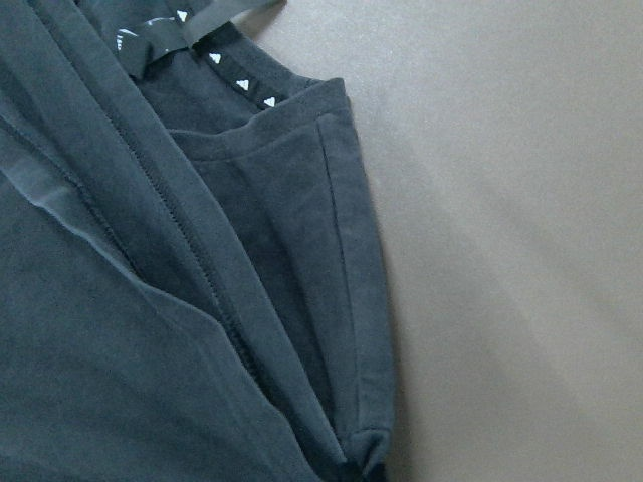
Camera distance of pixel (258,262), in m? about 0.213 meters
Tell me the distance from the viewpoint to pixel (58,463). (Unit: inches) about 8.1 inches
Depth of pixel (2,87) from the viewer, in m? about 0.247 meters
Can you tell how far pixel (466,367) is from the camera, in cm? about 18.7 centimeters
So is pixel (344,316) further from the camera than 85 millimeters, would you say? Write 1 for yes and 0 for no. 1
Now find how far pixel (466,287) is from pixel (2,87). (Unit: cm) about 25.8 centimeters
